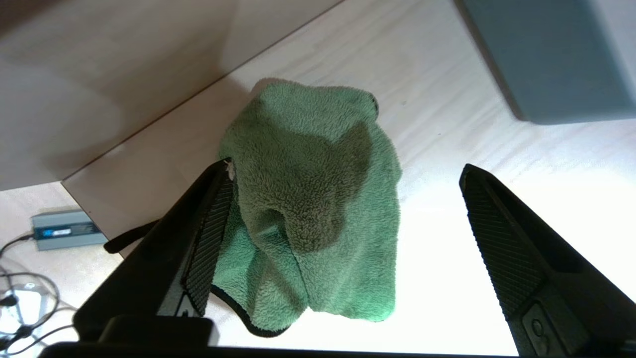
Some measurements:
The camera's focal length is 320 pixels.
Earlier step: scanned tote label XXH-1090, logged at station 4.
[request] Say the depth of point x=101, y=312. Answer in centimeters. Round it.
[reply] approximately 6 cm
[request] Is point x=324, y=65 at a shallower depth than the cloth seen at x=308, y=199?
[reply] no
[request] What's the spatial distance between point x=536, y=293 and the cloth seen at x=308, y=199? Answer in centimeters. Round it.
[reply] approximately 11 cm
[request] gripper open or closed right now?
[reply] Open.
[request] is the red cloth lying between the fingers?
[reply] The cloth is green, not red.
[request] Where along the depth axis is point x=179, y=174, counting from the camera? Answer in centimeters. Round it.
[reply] approximately 23 cm
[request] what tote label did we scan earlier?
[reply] The scanned tote label was XXH-1090.
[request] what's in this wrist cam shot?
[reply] A crumpled green fluffy cloth with dark edging on a pale surface between two black gripper fingers, with a grey object at the top right and a small grey device and black cables at the left.
